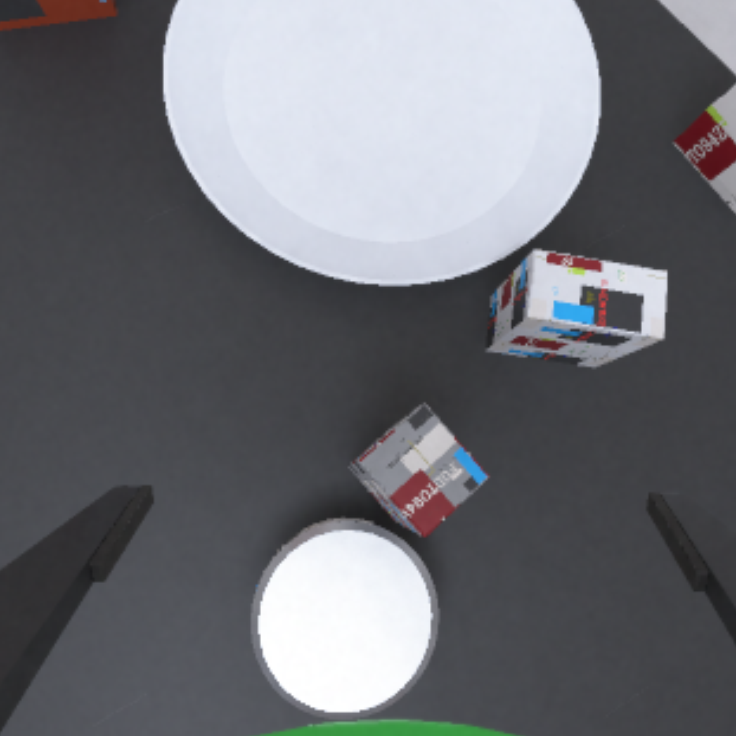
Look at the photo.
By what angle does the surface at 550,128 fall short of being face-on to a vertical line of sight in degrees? 30
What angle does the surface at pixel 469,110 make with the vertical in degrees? 90
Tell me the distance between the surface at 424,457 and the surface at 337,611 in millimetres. 107
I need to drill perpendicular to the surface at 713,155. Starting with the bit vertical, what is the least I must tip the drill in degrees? 90
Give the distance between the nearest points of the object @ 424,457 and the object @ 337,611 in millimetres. 5
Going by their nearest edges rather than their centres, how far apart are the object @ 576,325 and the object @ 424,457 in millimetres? 63
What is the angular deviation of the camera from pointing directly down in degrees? 9
